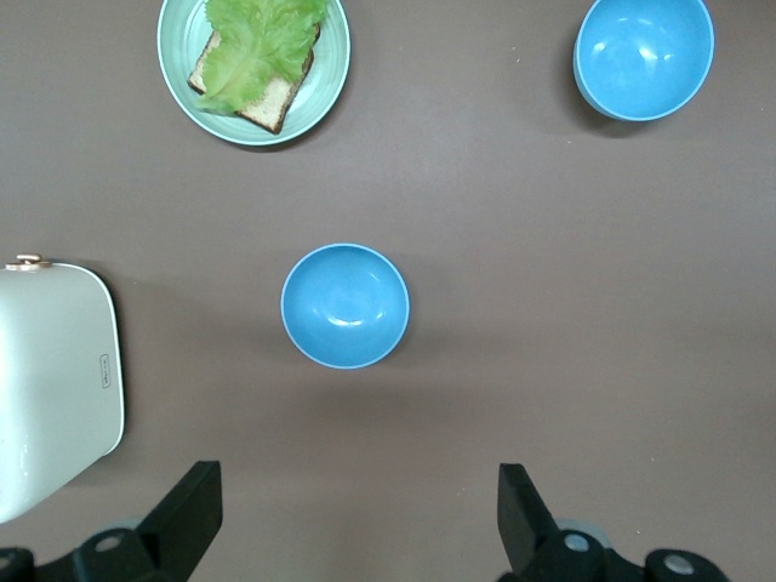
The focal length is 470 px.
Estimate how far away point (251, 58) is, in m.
0.467
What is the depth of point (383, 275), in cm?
51.8
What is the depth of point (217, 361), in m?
0.557
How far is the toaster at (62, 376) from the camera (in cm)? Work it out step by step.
Real size ≈ 22.9 cm
Edges: (62, 263), (62, 485)
Size in the image = 485 − 263 = 222 px
Distance from the camera = focal length × real size / size in the image = 470 × 22.9 / 222 = 48.5 cm
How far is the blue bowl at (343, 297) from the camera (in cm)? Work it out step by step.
Real size ≈ 13.6 cm
Edges: (281, 306), (409, 306)
Size in the image = 409 − 281 = 128 px
Distance from the camera = focal length × real size / size in the image = 470 × 13.6 / 128 = 49.9 cm
